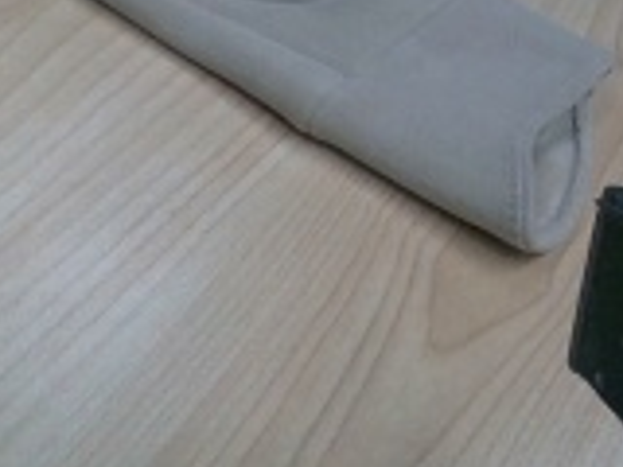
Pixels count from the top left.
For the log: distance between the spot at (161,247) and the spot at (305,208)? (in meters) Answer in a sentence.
I'd say 0.035 metres.
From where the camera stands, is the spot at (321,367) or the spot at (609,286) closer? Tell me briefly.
Looks like the spot at (609,286).
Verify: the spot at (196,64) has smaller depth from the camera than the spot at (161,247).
nope
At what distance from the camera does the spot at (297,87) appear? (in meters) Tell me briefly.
Looks like 0.210 metres.
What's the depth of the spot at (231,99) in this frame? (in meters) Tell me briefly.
Depth: 0.207 metres.
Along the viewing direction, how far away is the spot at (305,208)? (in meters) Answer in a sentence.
Its depth is about 0.188 metres.
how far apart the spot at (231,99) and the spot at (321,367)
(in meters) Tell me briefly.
Straight line: 0.077 metres.
